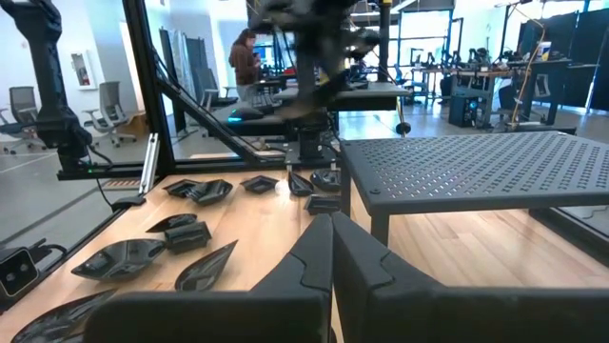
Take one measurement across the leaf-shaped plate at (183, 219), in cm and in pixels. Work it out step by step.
Real span ~ 7.5 cm
Edge pixels: (150, 228), (196, 215)
Apparent span = sqrt((196 - 150)**2 + (228 - 215)**2) = 48 px
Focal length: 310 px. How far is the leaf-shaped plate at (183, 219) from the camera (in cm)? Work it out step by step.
Distance = focal length * real span / apparent span = 310 * 7.5 / 48 = 48.4 cm
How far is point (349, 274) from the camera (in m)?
0.077
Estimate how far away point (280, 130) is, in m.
1.104
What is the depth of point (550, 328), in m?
0.036
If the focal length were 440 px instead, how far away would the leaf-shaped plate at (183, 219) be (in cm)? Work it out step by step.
Distance = focal length * real span / apparent span = 440 * 7.5 / 48 = 68.8 cm
